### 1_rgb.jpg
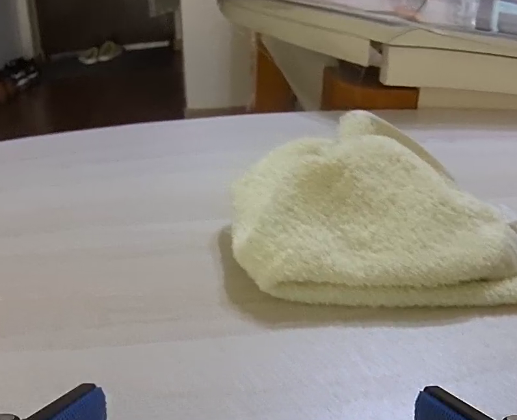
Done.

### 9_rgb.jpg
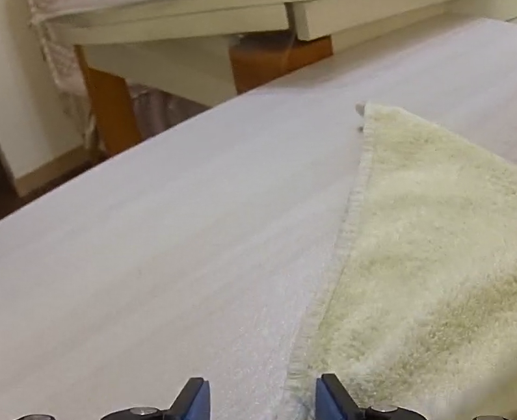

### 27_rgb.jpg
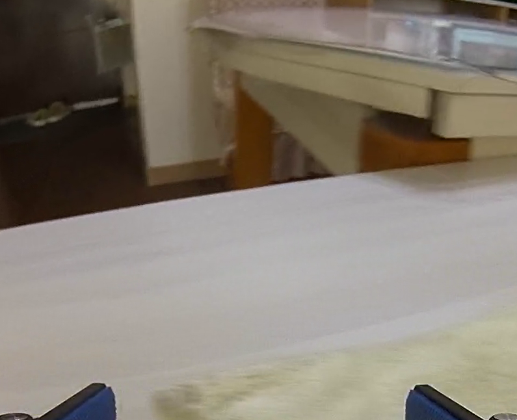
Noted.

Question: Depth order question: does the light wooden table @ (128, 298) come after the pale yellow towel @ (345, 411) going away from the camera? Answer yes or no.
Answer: Yes

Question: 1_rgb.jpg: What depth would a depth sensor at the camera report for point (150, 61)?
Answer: Roughly 2923 millimeters from the viewpoint.

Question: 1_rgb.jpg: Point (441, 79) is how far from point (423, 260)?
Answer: Looks like 289 millimeters.

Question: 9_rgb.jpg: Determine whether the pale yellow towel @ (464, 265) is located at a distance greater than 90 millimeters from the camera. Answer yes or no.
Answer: Yes

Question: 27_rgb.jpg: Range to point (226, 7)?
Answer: The camera is 1573 millimeters from point (226, 7).

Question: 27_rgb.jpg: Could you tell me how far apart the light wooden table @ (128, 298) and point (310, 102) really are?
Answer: roughly 415 millimeters

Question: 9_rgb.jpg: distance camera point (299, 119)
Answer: It's about 379 millimeters away.

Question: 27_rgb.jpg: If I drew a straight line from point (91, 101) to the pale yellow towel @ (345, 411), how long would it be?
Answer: Best guess: 3173 millimeters.

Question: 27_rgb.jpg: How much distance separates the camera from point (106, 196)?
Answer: 1873 millimeters from the camera.

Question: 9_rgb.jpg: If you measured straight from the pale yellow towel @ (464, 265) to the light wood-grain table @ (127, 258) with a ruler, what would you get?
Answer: Just about 179 millimeters.

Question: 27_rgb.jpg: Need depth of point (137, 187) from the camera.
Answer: That's 1931 millimeters.

